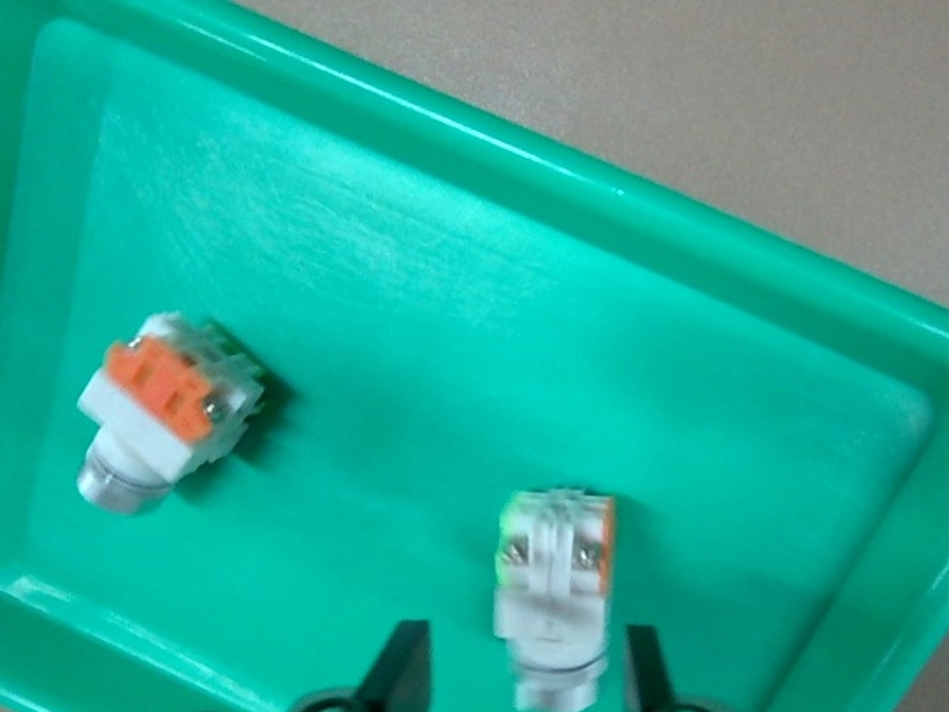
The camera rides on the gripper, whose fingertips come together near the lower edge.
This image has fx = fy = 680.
1. In gripper terms, how much left/right and up/down until the tool tip points at the green tray located at (738, 405)?
About 6.2 cm right and 6.6 cm up.
2. In gripper terms, how much left/right and up/down until the tool tip points at the whitish plastic button located at (554, 595)?
About 0.6 cm right and 1.3 cm up.
